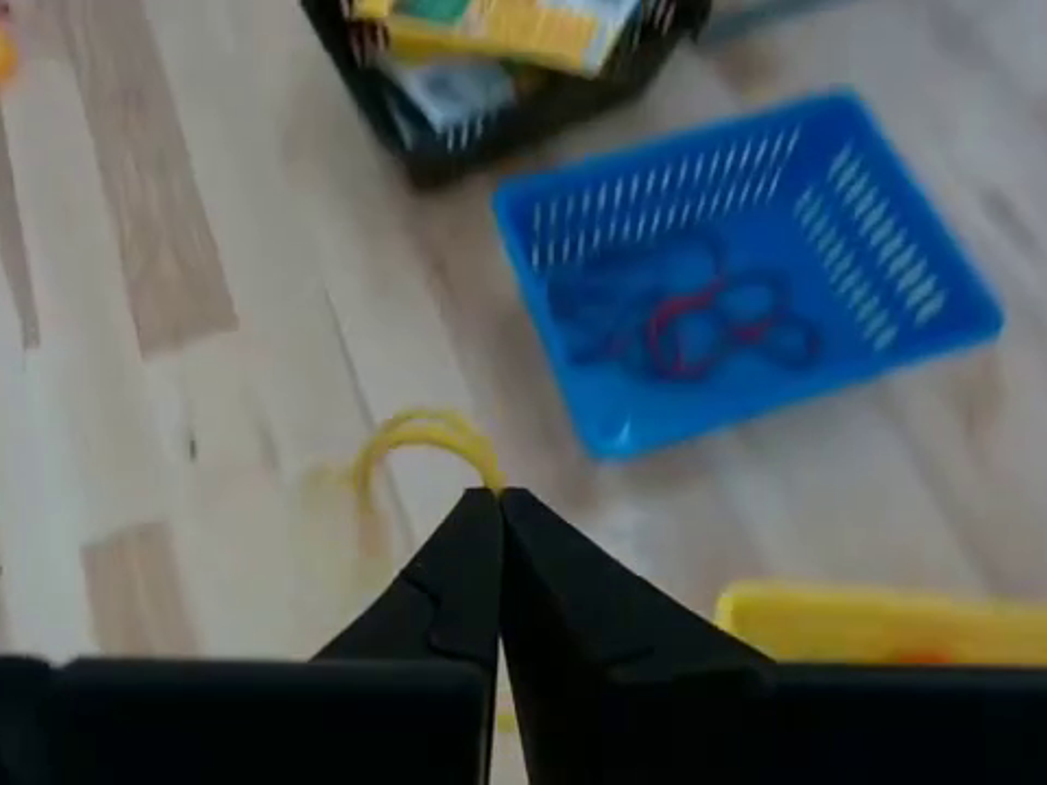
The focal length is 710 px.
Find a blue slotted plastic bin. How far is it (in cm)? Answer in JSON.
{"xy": [784, 182], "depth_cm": 31.3}
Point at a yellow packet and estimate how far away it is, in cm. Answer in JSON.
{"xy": [555, 33], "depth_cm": 28.8}
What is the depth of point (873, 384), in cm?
29.5
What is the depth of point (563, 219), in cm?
29.4
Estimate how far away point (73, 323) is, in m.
0.329
